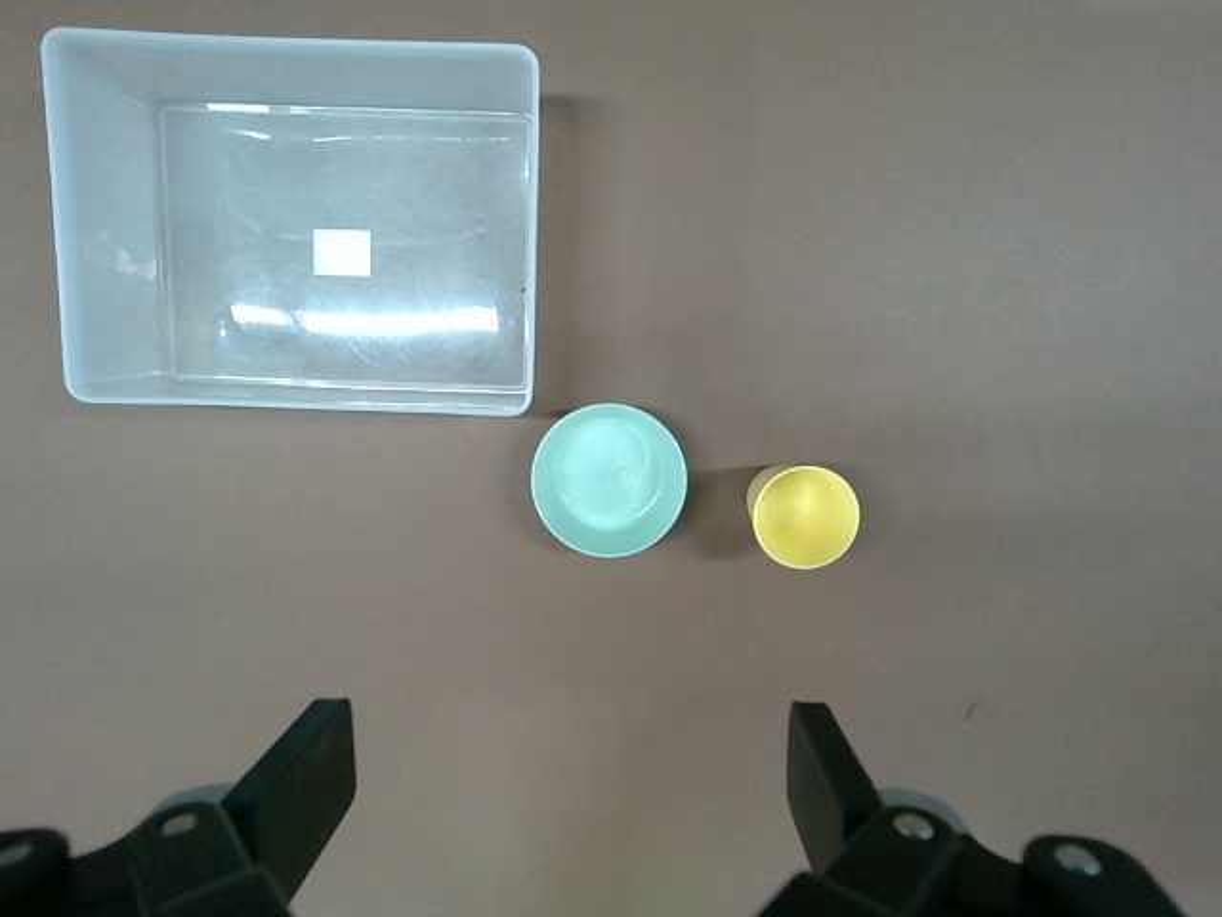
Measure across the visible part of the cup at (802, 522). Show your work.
True span ~ 8.0 cm
Edge pixels: (802, 467), (802, 568)
Span in pixels = 568 - 467 = 101 px
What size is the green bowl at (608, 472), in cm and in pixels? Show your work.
True span ~ 12.4 cm
Edge pixels: (531, 480), (686, 480)
Span in pixels = 686 - 531 = 155 px
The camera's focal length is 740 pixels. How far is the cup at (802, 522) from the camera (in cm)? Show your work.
Depth = focal length * true span / span in pixels = 740 * 8.0 / 101 = 58.6 cm
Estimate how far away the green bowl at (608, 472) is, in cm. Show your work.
Depth = focal length * true span / span in pixels = 740 * 12.4 / 155 = 59.2 cm
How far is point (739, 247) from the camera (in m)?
0.590
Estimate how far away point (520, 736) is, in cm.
64.3
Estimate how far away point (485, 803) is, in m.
0.652
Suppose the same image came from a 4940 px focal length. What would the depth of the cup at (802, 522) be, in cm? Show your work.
Depth = focal length * true span / span in pixels = 4940 * 8.0 / 101 = 391.3 cm
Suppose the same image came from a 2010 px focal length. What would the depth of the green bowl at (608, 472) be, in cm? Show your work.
Depth = focal length * true span / span in pixels = 2010 * 12.4 / 155 = 160.8 cm
